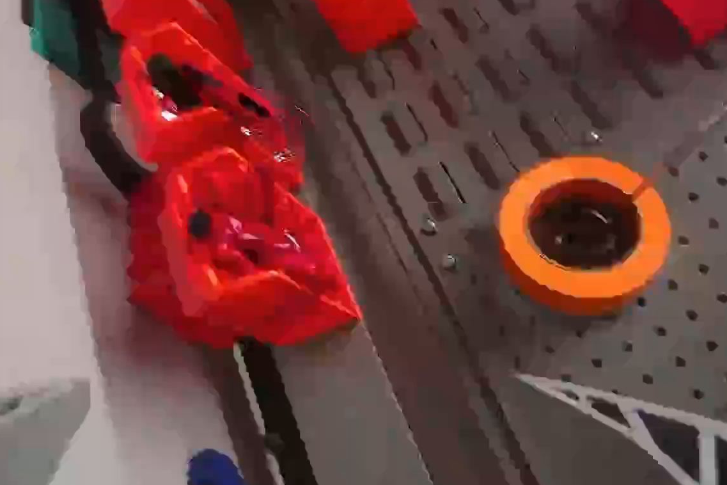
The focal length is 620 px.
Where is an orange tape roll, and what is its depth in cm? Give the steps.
Position in the image: (585, 230)
Endpoints: (499, 235), (671, 235)
Apparent span = 671 - 499 = 172 px
Real span ≈ 11.9 cm
Distance = focal length × real span / apparent span = 620 × 11.9 / 172 = 42.9 cm
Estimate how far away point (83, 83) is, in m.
0.631
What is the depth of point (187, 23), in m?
0.560
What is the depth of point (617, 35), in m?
0.525
